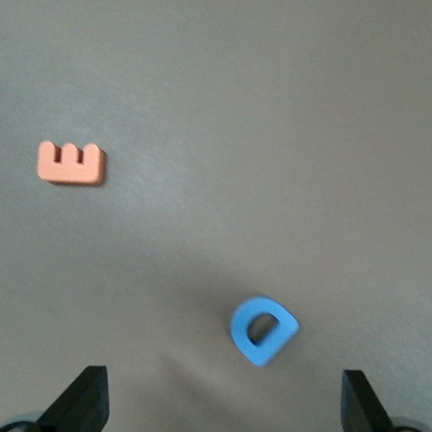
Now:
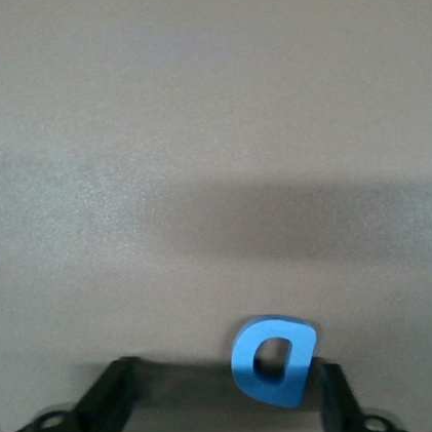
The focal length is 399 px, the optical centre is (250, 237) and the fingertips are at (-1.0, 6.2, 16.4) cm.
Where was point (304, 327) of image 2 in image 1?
[292, 318]
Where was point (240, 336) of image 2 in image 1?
[244, 304]
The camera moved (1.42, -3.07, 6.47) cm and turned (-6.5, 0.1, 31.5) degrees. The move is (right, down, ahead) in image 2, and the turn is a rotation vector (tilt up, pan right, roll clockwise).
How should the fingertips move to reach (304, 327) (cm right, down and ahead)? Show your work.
In image 1: (292, 318)
Lens distortion: small
Without the rotation = (292, 318) rotated by (6.5, -0.1, -31.5) degrees = (314, 241)
Parallax in y = 241 − 327 = -86 px
Pixels from centre = 241 − 237 = 4 px
Depth = (focal length × move down − pixels from centre × move ahead) ÷ parallax = (399 × (-3.07) − 4 × 6.47) ÷ (-86) = (-1224.93 − 25.88) ÷ (-86) = -1250.81 ÷ (-86) = 14.5 cm
Right of the camera = (x − centre x) × depth ÷ focal length = (304 − 250) × 14.5 ÷ 399 = 2.0 cm
Down from the camera = (y − centre y) × depth ÷ focal length = (327 − 237) × 14.5 ÷ 399 = 3.3 cm
From the fingertips = (right, down, depth) − fingertips = (2.0, 3.3, 14.5) − (-1.0, 6.2, 16.4) = (3.0, -2.9, -1.9) cm
Would the fingertips close on that exact spot? no
